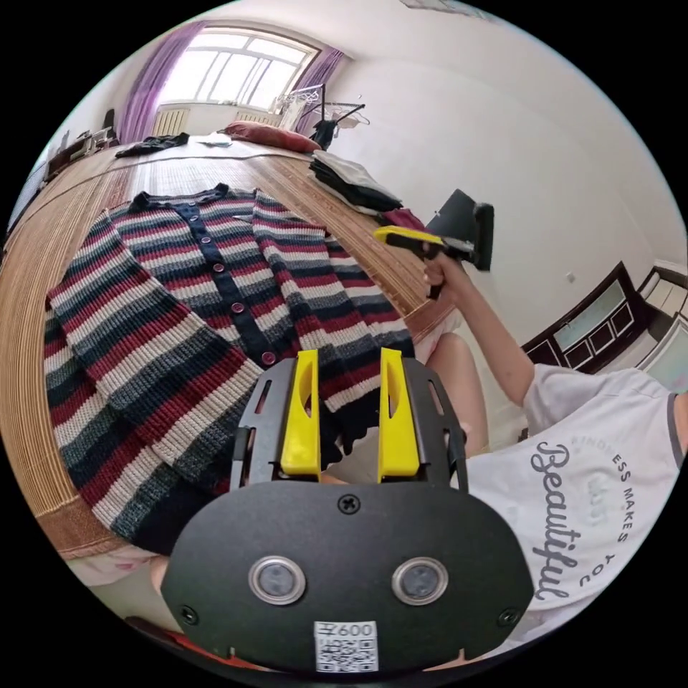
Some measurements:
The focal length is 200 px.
### Checking: how far is the spot at (491, 194) from my camera right now? [inches] Roughly is fine. Leave out the unit.
88

### Checking: how far is the spot at (208, 272) from my camera right now? [inches] Roughly is fine. Leave out the unit.
14

### Checking: how far is the spot at (360, 417) from my camera right now? [inches] Roughly is fine. Leave out the unit.
14

### Checking: how far is the spot at (194, 215) from my camera right now? [inches] Roughly is fine. Leave out the unit.
16

### Checking: how far is the spot at (219, 249) from my camera right now? [inches] Roughly is fine. Leave out the unit.
16

